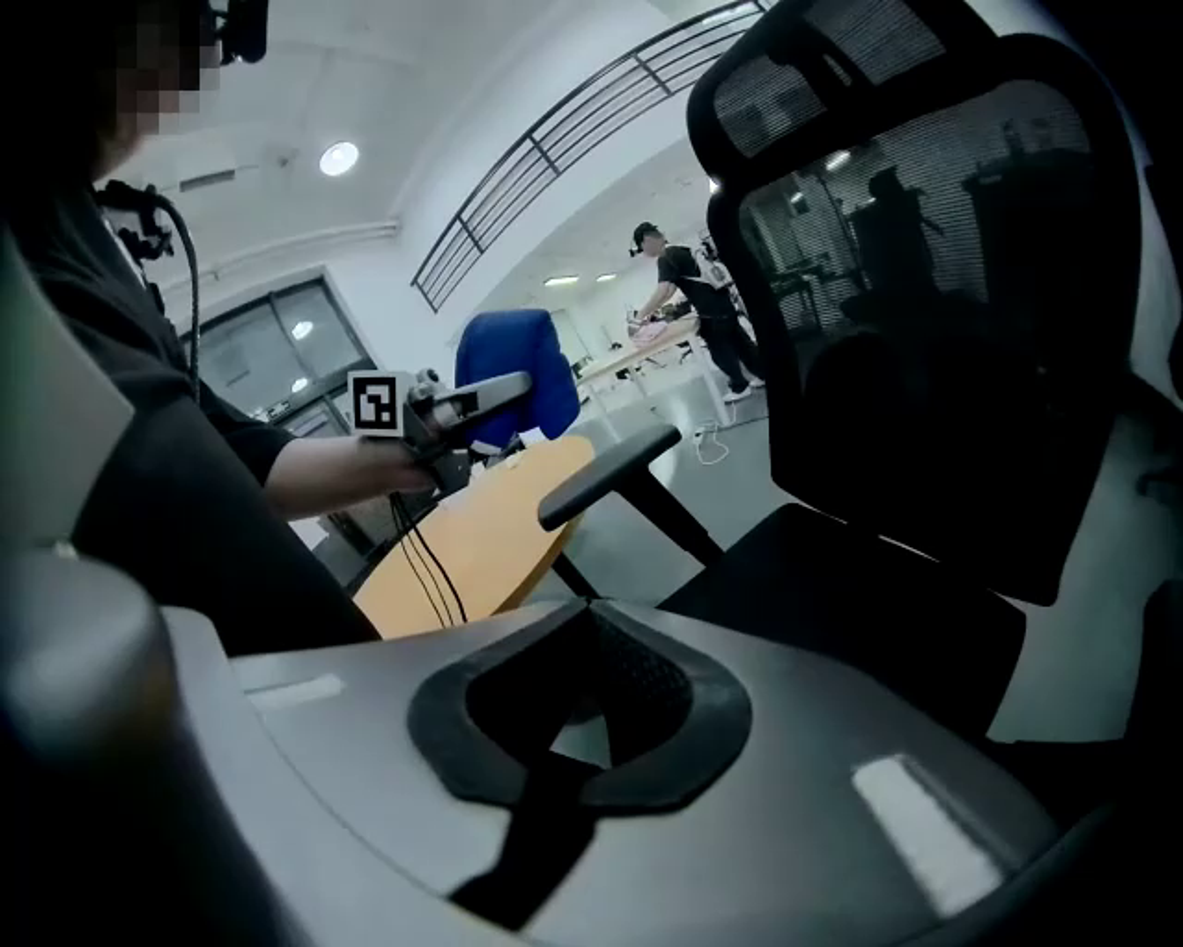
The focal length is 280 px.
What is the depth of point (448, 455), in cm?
27.5
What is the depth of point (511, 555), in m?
0.475
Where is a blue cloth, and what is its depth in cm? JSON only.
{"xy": [500, 343], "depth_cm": 26.3}
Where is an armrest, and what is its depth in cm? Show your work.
Position in the image: (642, 448)
Edge pixels: (538, 518), (673, 427)
Size in the image = √((673 − 538)² + (518 − 427)²) = 163 px
Actual size ≈ 23.4 cm
Distance = focal length × actual size / size in the image = 280 × 23.4 / 163 = 40.2 cm
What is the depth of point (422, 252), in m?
3.554
